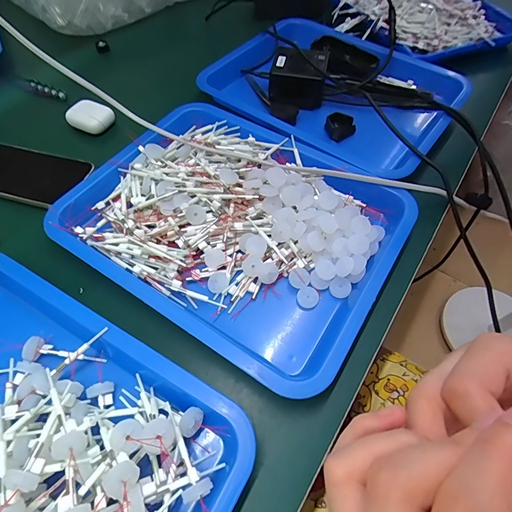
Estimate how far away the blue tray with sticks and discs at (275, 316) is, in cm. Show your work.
Opposite edges: (61, 196), (353, 346)
Real span ≈ 35.3 cm
Apparent span = √((353 - 61)² + (346 - 196)²) = 328 px
Focal length ≈ 340 px
Depth = focal length · real span / apparent span = 340 · 35.3 / 328 = 36.6 cm
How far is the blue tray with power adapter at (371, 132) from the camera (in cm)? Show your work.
Opposite edges: (216, 61), (437, 139)
Real span ≈ 34.2 cm
Apparent span = √((437 - 216)² + (139 - 61)²) = 234 px
Depth = focal length · real span / apparent span = 340 · 34.2 / 234 = 49.7 cm
